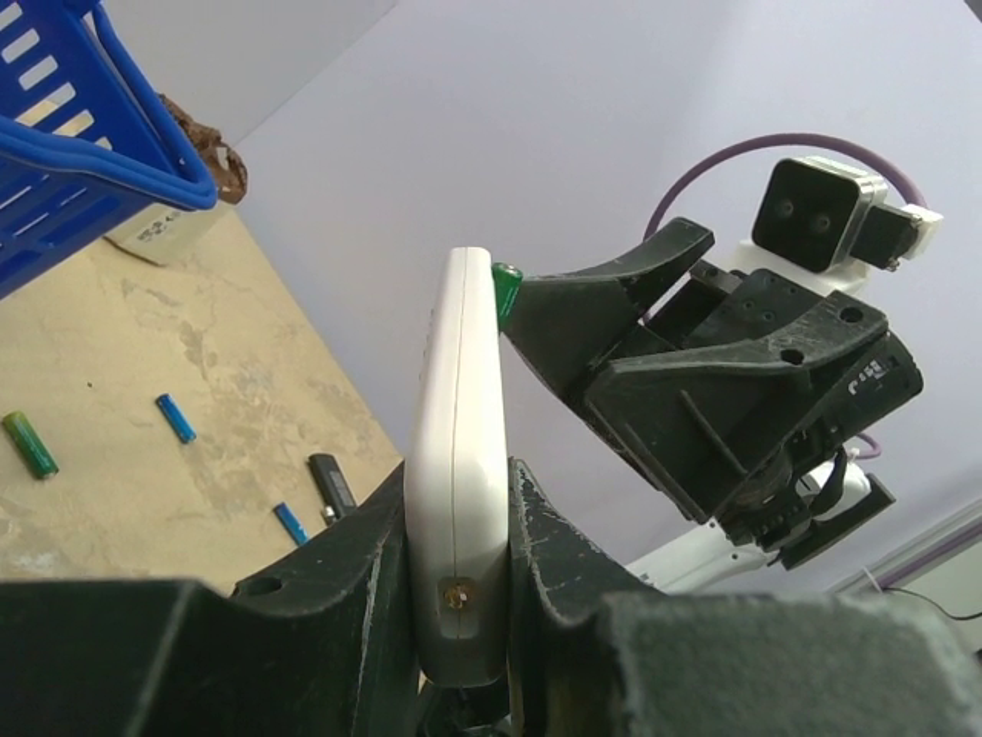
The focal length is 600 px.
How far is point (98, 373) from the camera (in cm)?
43.9
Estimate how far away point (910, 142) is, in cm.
75.1
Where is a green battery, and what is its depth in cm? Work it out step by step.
Pixel: (19, 429)
Edge pixels: (9, 415), (50, 476)
Size in the image = sqrt((50 - 9)^2 + (476 - 415)^2) = 73 px
Actual size ≈ 4.4 cm
Distance = focal length * actual size / size in the image = 600 * 4.4 / 73 = 36.2 cm
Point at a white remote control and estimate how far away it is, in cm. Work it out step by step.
Pixel: (458, 453)
Edge pixels: (405, 467), (507, 467)
Size in the image = 507 - 405 = 102 px
Actual size ≈ 1.6 cm
Distance = focal length * actual size / size in the image = 600 * 1.6 / 102 = 9.4 cm
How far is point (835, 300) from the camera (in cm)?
22.2
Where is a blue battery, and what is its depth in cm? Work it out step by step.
Pixel: (178, 423)
Edge pixels: (161, 395), (190, 441)
Size in the image = sqrt((190 - 161)^2 + (441 - 395)^2) = 54 px
Actual size ≈ 4.4 cm
Distance = focal length * actual size / size in the image = 600 * 4.4 / 54 = 48.9 cm
